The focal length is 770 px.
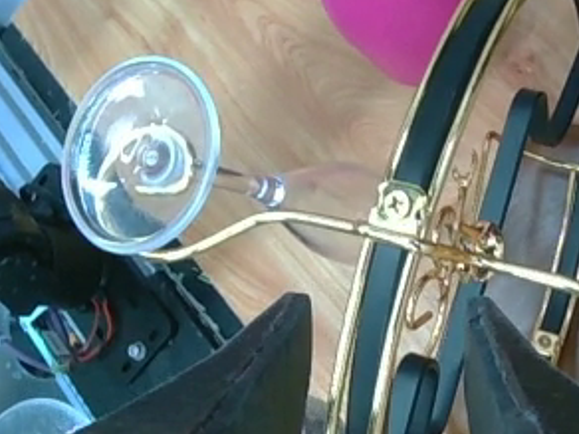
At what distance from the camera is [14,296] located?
0.562 metres

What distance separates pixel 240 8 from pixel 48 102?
8.32 inches

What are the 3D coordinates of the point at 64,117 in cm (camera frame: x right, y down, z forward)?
(-19.2, -8.7, 71.3)

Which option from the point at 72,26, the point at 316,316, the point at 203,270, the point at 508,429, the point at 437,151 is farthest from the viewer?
the point at 72,26

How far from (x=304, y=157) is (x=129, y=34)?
0.211 meters

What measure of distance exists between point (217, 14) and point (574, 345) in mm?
382

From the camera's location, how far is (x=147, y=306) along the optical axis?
2.038 feet

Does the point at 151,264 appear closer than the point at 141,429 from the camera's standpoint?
No

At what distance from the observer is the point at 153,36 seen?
0.666 metres

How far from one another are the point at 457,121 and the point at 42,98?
1.932 ft

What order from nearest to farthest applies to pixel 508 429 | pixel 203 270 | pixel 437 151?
pixel 508 429, pixel 437 151, pixel 203 270

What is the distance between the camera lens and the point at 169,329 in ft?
1.994

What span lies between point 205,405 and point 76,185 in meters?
0.211

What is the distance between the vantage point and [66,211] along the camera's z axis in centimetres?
65.3

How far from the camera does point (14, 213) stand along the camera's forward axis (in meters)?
0.555

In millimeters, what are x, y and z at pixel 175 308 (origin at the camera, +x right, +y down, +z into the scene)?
(-85, 70, 615)

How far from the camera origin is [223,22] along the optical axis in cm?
63.1

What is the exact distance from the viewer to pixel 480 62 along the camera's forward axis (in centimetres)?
21.6

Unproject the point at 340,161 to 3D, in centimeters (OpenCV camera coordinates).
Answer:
(3.8, -4.0, 55.8)

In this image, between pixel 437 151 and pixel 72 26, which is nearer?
pixel 437 151

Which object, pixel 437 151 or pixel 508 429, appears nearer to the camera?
pixel 508 429

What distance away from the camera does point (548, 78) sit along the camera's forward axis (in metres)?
0.485

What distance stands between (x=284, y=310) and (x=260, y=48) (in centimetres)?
49.5
